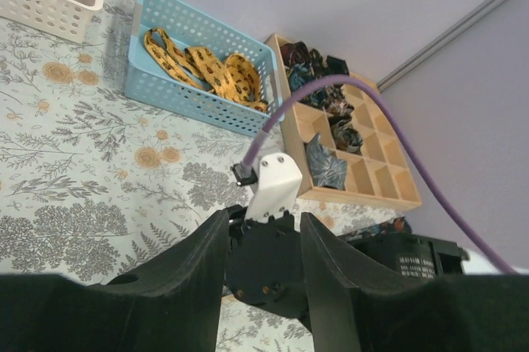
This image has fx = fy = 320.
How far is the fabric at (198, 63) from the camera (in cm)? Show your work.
Actual span ≈ 24.7 cm
Edge pixels: (144, 44), (259, 85)
Apparent span = sqrt((259 - 144)^2 + (85 - 44)^2) = 122 px
Depth = focal length * actual span / apparent span = 320 * 24.7 / 122 = 64.8 cm
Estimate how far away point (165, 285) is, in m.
0.07
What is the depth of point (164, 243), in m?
0.46
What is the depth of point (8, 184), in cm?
37.9
